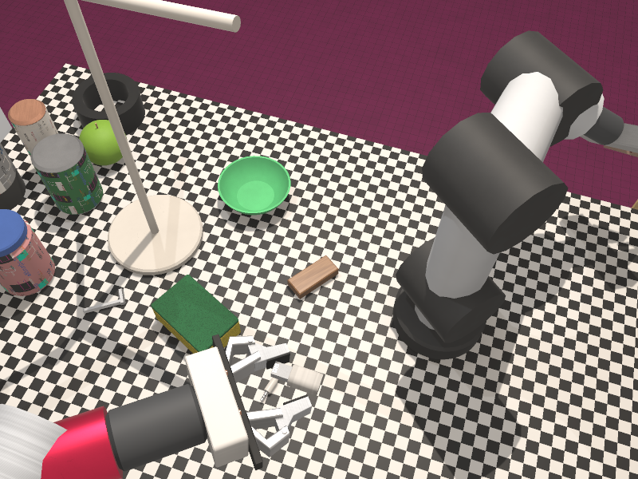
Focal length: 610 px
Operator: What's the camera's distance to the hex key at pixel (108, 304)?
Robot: 86.3 centimeters.
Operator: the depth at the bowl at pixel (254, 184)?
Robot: 98.8 centimeters.
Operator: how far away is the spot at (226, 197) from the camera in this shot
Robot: 95.4 centimeters.
